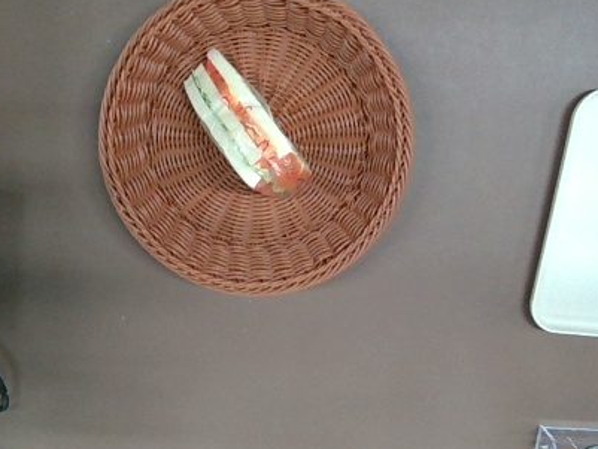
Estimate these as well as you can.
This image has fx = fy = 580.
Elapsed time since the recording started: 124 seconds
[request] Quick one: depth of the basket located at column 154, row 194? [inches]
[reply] 22.7 inches
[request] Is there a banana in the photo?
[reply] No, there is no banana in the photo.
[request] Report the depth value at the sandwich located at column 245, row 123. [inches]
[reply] 20.3 inches
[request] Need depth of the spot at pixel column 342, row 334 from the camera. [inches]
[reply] 25.2 inches
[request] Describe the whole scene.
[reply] A round woven basket holding a wrapped sandwich sits on a plain grey-brown surface. Part of a pale, flat object with rounded corners shows at the right edge, and a bit of something clear is visible in the lower right corner.
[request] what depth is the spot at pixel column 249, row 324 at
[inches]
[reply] 24.9 inches
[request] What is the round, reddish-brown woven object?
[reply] It is a wicker-style basket.
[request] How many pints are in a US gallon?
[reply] 8 pints
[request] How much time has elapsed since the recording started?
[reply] 124 seconds
